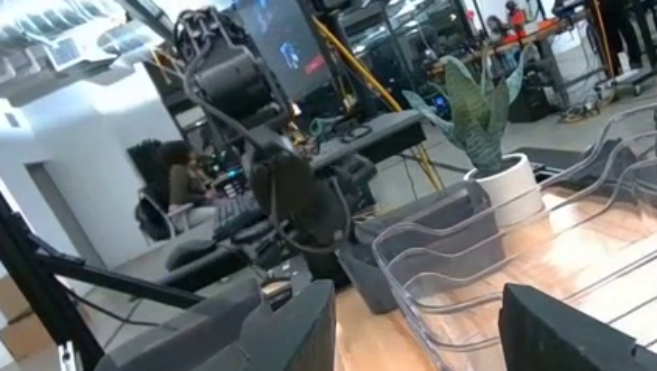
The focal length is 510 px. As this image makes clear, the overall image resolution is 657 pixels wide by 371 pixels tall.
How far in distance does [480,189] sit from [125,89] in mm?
5092

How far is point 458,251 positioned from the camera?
57.6 centimetres

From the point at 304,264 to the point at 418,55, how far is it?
420.4cm

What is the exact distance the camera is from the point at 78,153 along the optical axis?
5120mm

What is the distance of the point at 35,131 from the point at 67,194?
2.116 feet

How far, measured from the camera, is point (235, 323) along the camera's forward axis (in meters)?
0.632

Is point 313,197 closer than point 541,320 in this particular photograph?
No

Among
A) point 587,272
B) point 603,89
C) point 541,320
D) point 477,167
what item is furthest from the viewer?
point 603,89

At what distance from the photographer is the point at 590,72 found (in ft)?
12.365

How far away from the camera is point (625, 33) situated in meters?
3.642

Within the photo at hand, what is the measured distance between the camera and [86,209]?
202.73 inches

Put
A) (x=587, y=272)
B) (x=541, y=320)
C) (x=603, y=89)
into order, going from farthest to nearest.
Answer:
(x=603, y=89) → (x=587, y=272) → (x=541, y=320)

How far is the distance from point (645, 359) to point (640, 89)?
430.9cm

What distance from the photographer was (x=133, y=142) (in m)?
5.177

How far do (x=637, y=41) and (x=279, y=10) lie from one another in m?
3.459

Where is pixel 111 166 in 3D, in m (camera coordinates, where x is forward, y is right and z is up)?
(5.159, -2.106, 0.182)

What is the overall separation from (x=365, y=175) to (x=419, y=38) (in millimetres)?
4349

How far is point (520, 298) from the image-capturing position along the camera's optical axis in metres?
0.091

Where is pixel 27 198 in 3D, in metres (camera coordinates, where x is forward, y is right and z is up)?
(5.009, -2.817, -0.133)

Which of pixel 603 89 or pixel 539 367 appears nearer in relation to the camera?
pixel 539 367

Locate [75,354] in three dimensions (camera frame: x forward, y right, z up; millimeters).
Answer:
(722, -350, -236)

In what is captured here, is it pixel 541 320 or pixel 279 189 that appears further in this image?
pixel 279 189

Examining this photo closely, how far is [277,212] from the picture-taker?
495 mm
